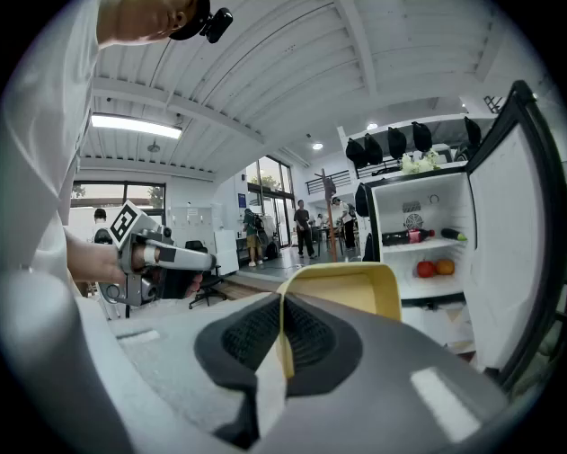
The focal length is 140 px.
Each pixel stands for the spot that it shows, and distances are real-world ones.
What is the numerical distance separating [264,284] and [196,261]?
232.2 centimetres

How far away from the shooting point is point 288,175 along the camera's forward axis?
6.293m

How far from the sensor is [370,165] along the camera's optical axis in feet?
3.360

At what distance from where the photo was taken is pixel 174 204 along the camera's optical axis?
2.495 meters

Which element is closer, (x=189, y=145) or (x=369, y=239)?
(x=369, y=239)

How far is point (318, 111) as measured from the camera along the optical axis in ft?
5.381

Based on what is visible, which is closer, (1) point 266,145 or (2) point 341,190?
(1) point 266,145

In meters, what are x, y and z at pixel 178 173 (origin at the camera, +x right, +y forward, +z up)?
(-2.490, 2.620, 1.249)

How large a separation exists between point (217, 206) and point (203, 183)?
2.650 feet

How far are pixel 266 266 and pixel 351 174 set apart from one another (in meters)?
2.779

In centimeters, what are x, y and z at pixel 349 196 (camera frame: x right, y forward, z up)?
(267.0, 514.9, 123.9)

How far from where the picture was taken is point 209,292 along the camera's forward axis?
2.208m

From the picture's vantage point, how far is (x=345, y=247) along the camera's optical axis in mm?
3696

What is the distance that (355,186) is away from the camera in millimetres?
1040

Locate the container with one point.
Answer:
(351, 290)

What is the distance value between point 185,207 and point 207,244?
918mm

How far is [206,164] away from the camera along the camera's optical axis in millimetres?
2850

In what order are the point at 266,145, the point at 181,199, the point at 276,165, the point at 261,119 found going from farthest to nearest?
the point at 276,165
the point at 181,199
the point at 266,145
the point at 261,119
